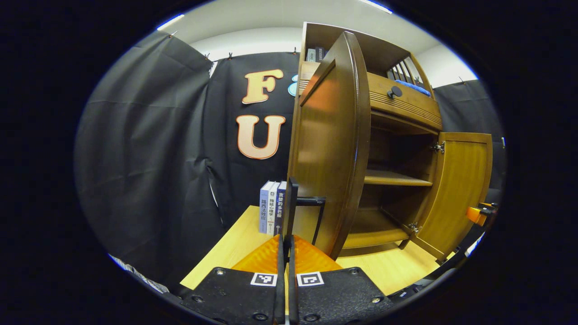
<question>Which one is more in the foreground, the cabinet at pixel (397, 111) or point (234, 209)?</question>
<answer>The cabinet at pixel (397, 111)</answer>
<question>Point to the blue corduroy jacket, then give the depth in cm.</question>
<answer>Blue corduroy jacket not found</answer>
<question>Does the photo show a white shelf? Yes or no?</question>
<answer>No</answer>
